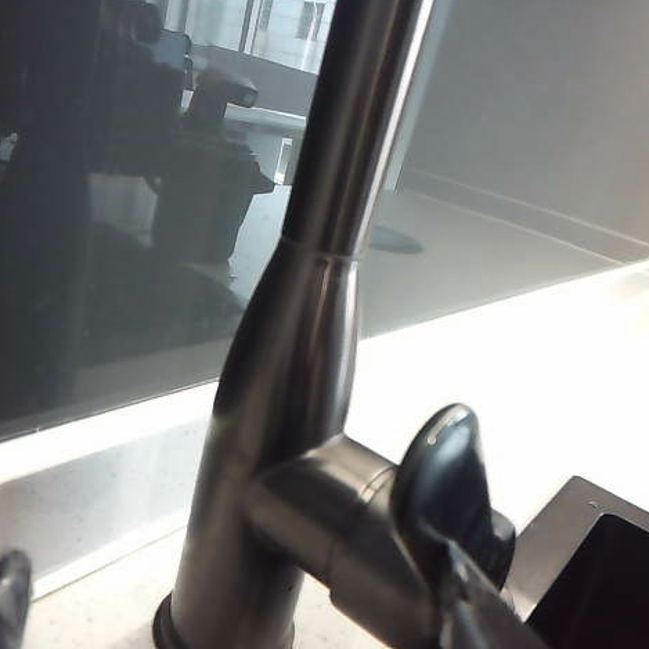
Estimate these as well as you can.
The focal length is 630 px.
So is the faucet at pixel x=303, y=343 left of the fingers, or right of them?
Right.
how much further forward from the jaw tips to the faucet at pixel x=303, y=343
Use inches.
Around 3.2 inches.
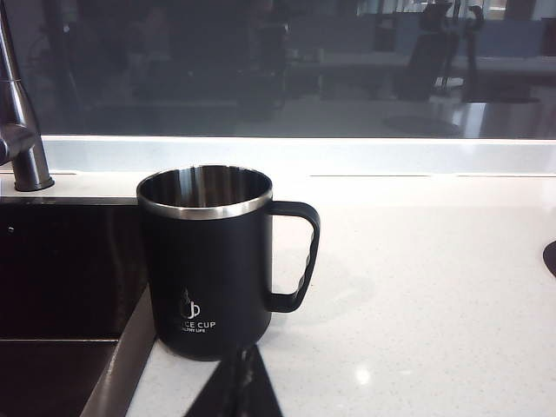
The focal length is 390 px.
So is the mug at pixel x=208, y=260 left of the fingers, or right of them?
Left.
how much further forward from the jaw tips to the mug at pixel x=208, y=260
Use inches.
Around 4.4 inches.
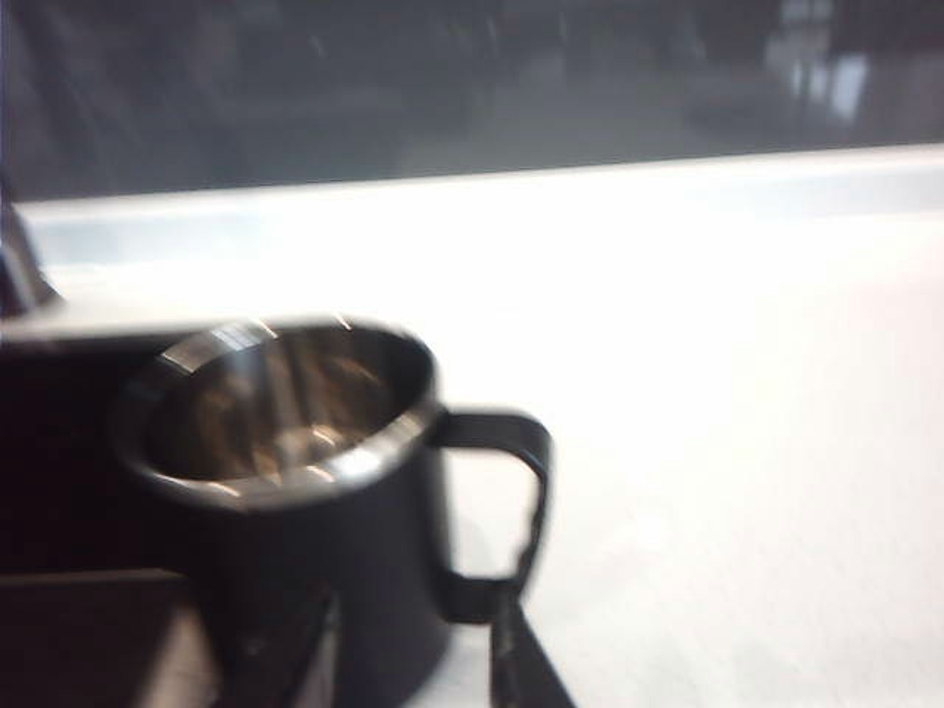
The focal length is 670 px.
So is the mug at pixel x=295, y=487 left of the fingers, or right of them?
Left.
how much further forward from the jaw tips to the mug at pixel x=295, y=487
Use inches.
Around 2.2 inches.
